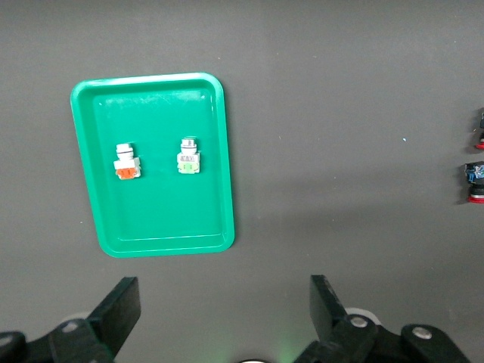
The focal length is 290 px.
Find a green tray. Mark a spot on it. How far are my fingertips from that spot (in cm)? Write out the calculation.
Where the fingertips would meet: at (225, 295), depth ≈ 16.4 cm
Green tray: at (163, 212), depth ≈ 57.9 cm
Ahead = object depth - fingertip depth = 57.9 - 16.4 = 41.5 cm
Right of the fingertips ≈ -14.9 cm
Down from the fingertips ≈ -0.8 cm
Total distance = √(ahead² + right² + down²) = √(41.5² + (-14.9)² + (-0.8)²) = 44.1 cm
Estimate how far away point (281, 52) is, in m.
0.508
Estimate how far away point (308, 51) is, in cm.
50.8
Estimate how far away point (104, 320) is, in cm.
11.5
